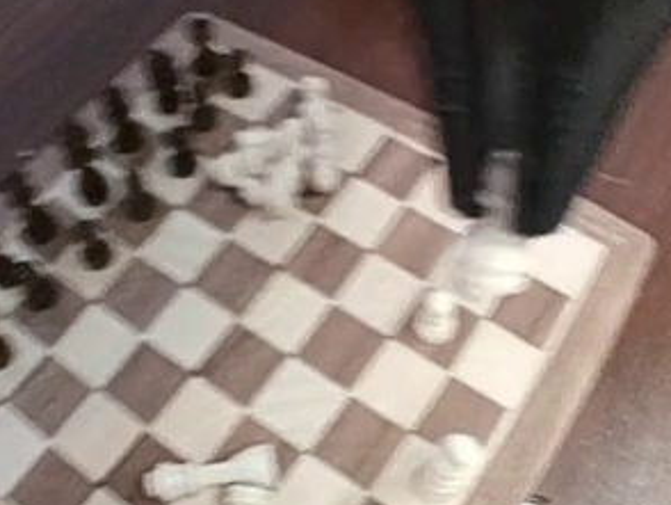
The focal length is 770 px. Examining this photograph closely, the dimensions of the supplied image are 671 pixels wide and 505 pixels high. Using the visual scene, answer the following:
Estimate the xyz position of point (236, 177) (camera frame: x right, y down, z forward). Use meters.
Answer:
(-0.046, -0.035, 0.354)

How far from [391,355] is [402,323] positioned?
0.02 metres

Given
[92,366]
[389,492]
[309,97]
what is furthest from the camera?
[309,97]

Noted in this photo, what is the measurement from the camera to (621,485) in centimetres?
31.8

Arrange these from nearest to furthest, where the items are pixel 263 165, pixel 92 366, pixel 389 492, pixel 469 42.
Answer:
1. pixel 469 42
2. pixel 389 492
3. pixel 92 366
4. pixel 263 165

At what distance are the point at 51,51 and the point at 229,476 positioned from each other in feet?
0.99

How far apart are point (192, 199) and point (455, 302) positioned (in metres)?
0.13

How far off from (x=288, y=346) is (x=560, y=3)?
22.8 centimetres

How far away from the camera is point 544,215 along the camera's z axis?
147 millimetres

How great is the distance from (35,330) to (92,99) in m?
0.16

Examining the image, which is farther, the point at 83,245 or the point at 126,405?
the point at 83,245

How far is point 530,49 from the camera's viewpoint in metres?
0.12

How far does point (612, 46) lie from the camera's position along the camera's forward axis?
0.14 m

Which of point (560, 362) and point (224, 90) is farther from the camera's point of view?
point (224, 90)

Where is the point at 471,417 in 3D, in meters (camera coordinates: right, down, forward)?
(0.057, 0.068, 0.310)

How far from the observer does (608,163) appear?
40.6cm

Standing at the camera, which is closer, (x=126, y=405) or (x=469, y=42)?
(x=469, y=42)

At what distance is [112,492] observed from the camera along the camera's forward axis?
289mm

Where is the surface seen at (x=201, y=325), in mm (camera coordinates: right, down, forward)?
(-57, 32, 327)

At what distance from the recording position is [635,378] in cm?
34.4

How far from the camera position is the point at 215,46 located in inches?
16.22

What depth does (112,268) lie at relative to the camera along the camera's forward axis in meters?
0.34

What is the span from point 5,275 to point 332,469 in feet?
0.56
